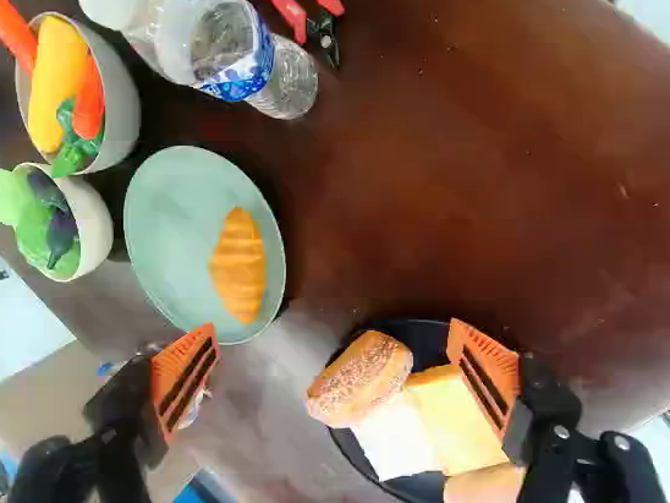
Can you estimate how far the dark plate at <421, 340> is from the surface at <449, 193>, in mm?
150 mm
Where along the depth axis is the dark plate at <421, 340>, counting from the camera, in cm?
30.3 cm
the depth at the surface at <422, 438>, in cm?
29.9 cm
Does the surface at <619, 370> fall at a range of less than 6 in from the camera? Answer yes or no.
No
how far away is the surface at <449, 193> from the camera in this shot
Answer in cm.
26.8 cm
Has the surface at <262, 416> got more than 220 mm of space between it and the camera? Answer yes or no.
Yes
